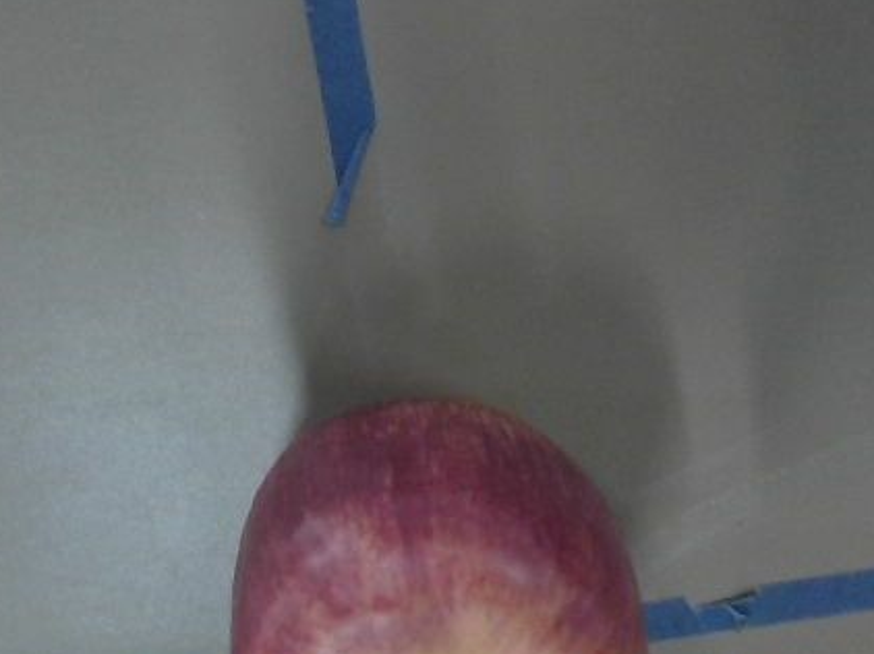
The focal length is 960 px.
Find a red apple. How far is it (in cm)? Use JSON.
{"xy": [440, 626], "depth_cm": 14.5}
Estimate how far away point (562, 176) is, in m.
0.191
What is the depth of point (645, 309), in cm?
19.6
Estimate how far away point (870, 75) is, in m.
0.183
